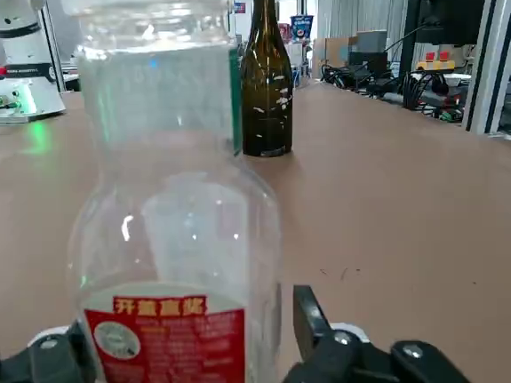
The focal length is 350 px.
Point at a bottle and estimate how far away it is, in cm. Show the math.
Location: (267, 67)
Opposite edges: (244, 56), (287, 56)
Size in pixels = 287 - 244 = 43 px
Actual size: about 6.5 cm
Depth = focal length * actual size / size in pixels = 350 * 6.5 / 43 = 52.9 cm
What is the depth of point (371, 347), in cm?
11.4
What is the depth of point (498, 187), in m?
0.407
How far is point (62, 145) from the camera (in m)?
0.691
